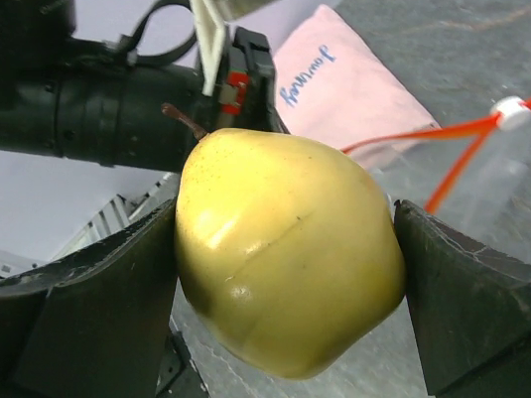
required jaw opening for the pale yellow pear:
2.6 in
sensor-to-pale yellow pear distance:
4.1 in
